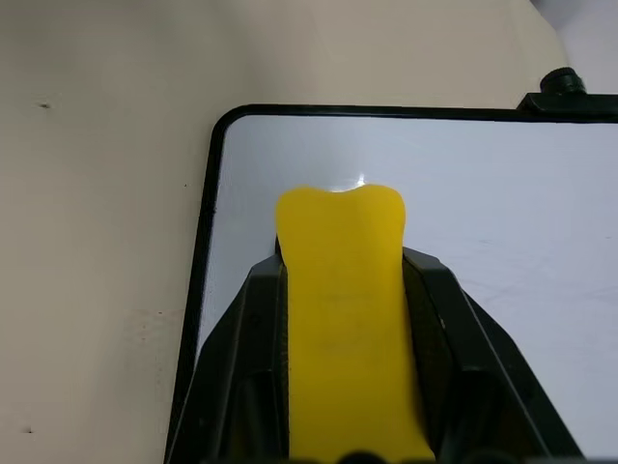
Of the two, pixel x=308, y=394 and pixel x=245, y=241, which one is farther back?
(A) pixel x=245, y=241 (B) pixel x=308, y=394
(A) pixel x=245, y=241
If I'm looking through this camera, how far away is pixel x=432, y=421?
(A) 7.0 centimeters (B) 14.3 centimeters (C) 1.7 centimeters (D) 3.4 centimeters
(A) 7.0 centimeters
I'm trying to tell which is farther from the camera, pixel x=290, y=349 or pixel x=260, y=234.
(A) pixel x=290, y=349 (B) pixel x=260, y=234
(B) pixel x=260, y=234
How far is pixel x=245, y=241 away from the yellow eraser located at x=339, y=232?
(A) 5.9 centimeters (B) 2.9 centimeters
(B) 2.9 centimeters
